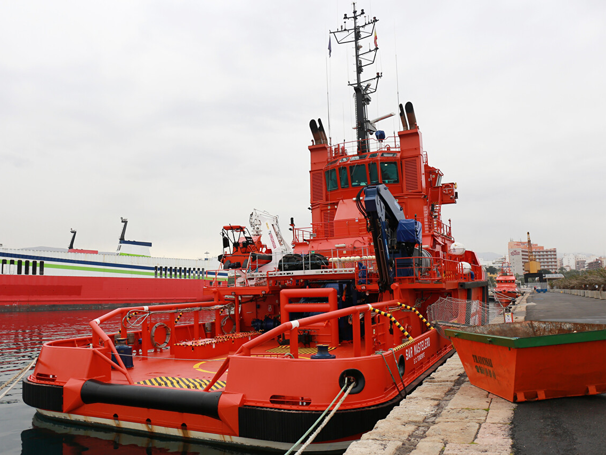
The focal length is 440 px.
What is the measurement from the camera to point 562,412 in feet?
17.2

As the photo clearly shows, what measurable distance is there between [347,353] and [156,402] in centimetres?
348

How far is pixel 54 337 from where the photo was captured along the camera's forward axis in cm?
1991

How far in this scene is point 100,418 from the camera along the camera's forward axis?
22.6ft

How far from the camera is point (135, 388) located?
648cm

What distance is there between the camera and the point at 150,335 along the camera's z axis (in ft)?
32.5

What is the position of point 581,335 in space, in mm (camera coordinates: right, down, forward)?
(3341, 1293, 5354)

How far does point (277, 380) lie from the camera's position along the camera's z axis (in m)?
5.90

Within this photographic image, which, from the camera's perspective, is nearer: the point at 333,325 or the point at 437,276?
the point at 333,325

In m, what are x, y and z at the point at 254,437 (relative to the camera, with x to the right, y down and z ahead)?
(-0.63, 2.74, 5.78)

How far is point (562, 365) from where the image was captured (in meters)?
5.53

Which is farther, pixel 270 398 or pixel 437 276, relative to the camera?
pixel 437 276

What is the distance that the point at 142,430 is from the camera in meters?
6.64

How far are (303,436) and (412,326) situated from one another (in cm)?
531

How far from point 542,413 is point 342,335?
4862 mm

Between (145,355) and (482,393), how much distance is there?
6.99 metres

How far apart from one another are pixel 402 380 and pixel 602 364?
2775 millimetres

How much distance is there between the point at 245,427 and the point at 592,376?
450 cm

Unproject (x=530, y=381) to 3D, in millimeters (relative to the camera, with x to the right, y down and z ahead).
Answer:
(2858, 1932, 5608)

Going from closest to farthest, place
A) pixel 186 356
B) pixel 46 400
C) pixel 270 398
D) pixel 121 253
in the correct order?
pixel 270 398
pixel 46 400
pixel 186 356
pixel 121 253

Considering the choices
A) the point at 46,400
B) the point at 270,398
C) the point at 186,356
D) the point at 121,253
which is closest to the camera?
the point at 270,398

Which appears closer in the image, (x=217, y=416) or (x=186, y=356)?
(x=217, y=416)

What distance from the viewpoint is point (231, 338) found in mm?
10122
